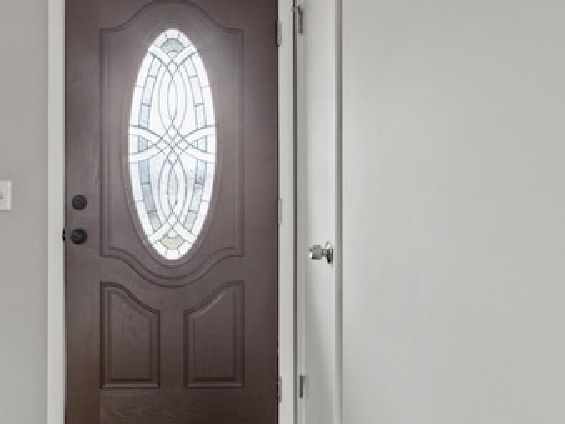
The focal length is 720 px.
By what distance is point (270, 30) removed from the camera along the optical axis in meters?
3.01

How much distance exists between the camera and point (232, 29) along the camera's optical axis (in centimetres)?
299

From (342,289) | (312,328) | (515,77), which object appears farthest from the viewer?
(312,328)

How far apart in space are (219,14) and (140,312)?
51.2 inches

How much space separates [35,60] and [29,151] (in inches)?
14.8

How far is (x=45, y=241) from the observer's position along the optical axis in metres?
2.90

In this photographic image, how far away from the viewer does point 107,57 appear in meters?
2.93

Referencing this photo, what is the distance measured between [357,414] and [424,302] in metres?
0.68

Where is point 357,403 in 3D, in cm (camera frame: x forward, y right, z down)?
(194, 19, 50)

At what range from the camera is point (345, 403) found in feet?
6.83

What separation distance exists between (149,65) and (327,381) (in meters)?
1.47

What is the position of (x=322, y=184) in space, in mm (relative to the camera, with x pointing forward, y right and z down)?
(2449, 132, -94)

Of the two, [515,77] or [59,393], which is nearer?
[515,77]

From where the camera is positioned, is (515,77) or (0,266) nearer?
(515,77)

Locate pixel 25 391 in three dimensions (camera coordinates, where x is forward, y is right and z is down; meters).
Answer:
(2.91, -1.06, 0.74)

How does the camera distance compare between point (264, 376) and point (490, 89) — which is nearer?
point (490, 89)

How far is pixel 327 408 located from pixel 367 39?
1.23m

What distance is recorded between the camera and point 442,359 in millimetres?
1280

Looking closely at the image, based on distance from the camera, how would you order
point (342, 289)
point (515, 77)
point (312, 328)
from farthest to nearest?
1. point (312, 328)
2. point (342, 289)
3. point (515, 77)

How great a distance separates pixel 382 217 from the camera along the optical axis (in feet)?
5.50

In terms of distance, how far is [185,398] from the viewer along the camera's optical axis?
303 cm

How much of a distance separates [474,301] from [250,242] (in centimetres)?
194

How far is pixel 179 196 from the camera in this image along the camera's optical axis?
2995mm
